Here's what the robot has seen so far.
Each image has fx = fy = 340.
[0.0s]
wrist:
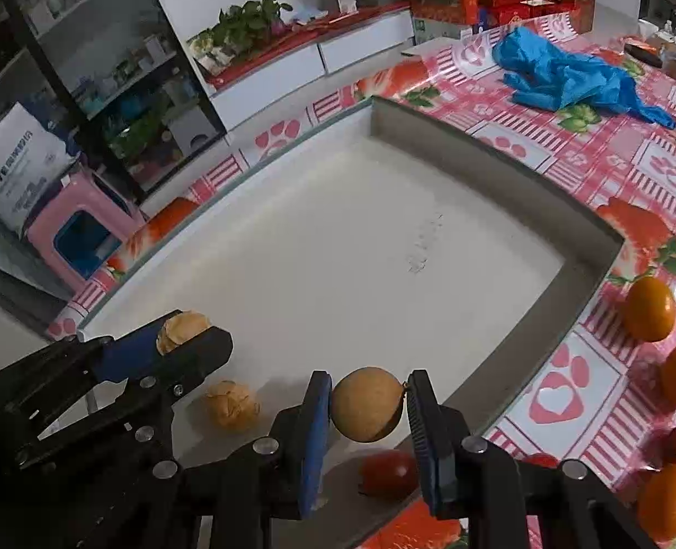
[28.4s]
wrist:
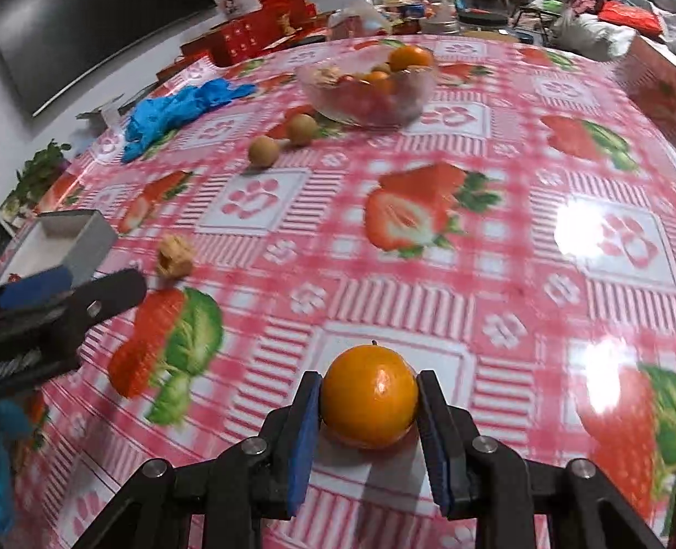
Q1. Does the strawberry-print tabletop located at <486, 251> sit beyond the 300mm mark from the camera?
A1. no

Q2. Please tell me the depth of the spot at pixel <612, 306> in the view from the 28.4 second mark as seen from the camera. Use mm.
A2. 126

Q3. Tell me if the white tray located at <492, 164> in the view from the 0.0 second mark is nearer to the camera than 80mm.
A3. no

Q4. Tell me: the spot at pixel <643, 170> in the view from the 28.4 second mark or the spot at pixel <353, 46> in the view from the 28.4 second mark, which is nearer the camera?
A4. spot at pixel <643, 170> in the view from the 28.4 second mark

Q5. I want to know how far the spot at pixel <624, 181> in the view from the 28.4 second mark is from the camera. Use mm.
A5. 174

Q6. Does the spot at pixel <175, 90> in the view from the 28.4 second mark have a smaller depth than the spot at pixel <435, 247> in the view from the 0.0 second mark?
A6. no

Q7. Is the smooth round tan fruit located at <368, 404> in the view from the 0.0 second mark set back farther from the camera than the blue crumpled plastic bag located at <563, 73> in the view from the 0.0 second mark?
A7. no

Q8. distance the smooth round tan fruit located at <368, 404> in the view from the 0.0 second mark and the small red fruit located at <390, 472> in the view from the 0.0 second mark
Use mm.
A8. 43

